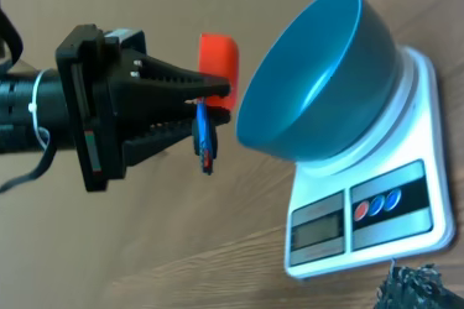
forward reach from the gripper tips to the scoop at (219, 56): 21.6 cm
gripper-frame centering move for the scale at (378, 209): Right: 14.0 cm, down: 10.0 cm
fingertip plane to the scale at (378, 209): 17.8 cm
